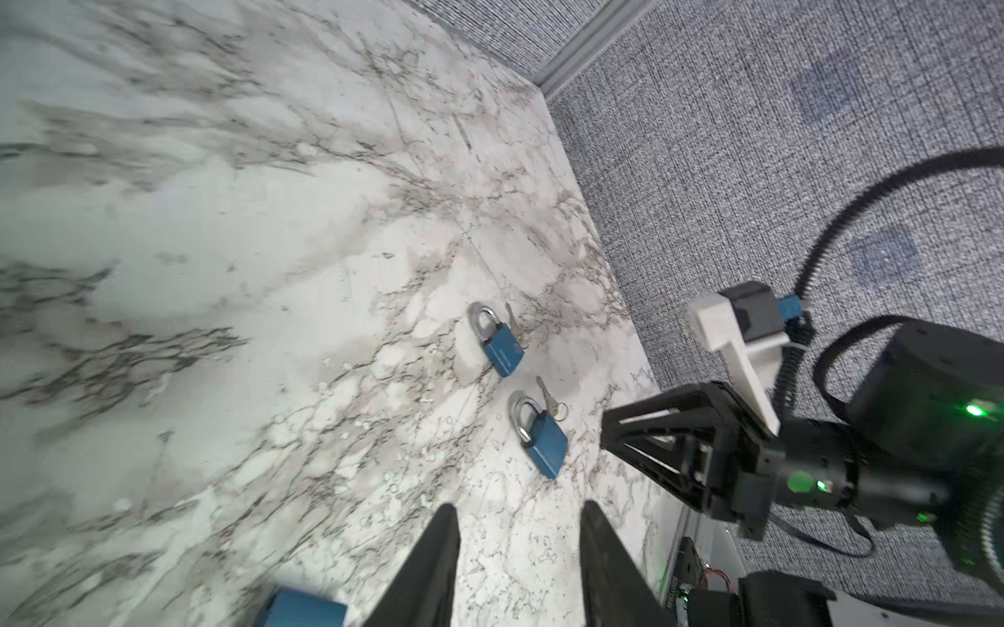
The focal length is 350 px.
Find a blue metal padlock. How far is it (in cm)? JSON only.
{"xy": [500, 345], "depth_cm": 31.7}
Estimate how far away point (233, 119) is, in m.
0.21
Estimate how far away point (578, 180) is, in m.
0.70
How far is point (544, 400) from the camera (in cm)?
36.4
